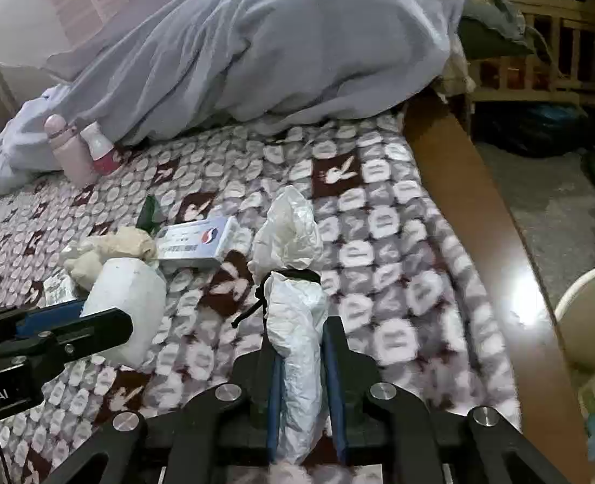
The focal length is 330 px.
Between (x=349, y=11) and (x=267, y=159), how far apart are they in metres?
0.189

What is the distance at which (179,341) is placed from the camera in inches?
9.56

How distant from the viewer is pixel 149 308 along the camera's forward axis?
163 mm

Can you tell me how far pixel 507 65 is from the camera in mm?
720

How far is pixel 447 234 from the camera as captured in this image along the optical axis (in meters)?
0.215

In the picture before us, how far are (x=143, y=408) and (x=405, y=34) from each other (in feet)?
1.318

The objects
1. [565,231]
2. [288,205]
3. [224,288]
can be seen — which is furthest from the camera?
[565,231]

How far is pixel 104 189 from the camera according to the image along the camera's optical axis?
51.1cm

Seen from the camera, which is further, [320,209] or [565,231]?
[565,231]

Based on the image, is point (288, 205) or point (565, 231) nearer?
point (288, 205)

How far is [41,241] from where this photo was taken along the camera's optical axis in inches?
18.60

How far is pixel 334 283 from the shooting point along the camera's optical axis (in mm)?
231

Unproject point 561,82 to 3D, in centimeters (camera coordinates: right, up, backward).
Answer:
(79.4, 48.0, -68.1)

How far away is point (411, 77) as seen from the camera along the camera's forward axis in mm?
298

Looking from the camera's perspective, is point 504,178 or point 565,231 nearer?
point 565,231

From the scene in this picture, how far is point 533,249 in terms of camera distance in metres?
0.678

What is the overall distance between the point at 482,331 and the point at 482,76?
0.923 m

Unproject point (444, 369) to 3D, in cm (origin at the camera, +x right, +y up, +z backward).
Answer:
(7.5, -6.5, -15.1)

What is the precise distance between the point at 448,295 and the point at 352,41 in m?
0.259

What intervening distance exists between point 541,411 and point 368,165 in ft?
0.787

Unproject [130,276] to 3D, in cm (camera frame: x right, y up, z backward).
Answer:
(-8.9, -1.8, -16.1)

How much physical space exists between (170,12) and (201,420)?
1.829 feet

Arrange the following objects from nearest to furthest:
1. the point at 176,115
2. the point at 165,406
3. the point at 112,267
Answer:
the point at 112,267 < the point at 165,406 < the point at 176,115
